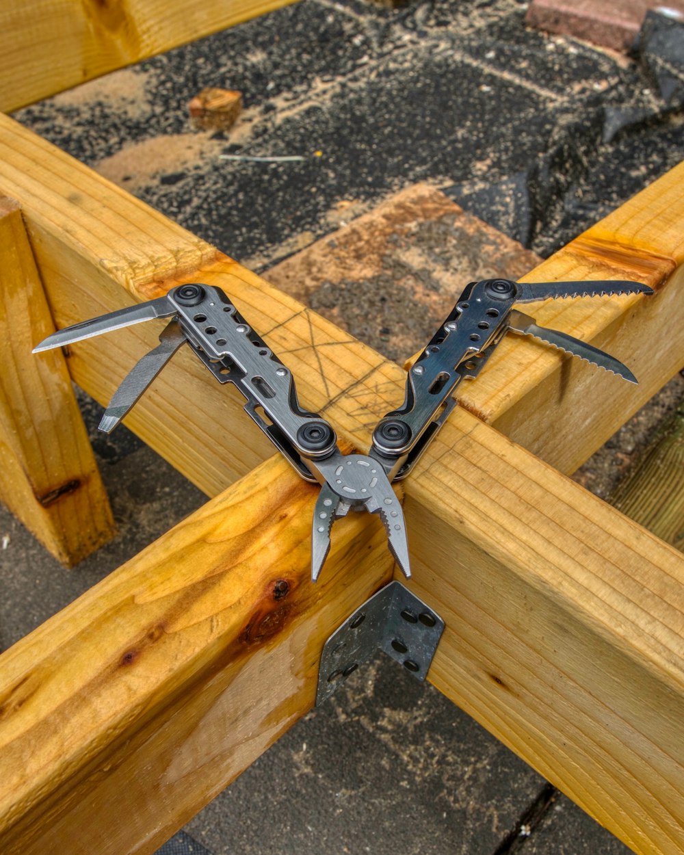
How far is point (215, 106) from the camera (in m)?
0.88
